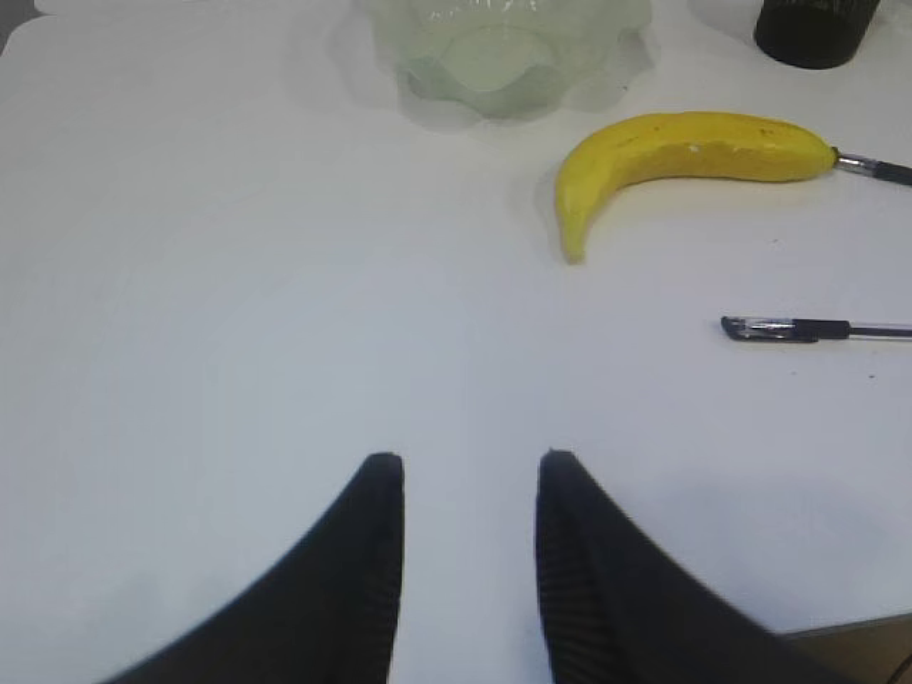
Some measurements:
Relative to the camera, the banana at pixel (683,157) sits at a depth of 460 mm.
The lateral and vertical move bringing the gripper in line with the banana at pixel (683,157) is 143 mm to the right and 7 mm up.
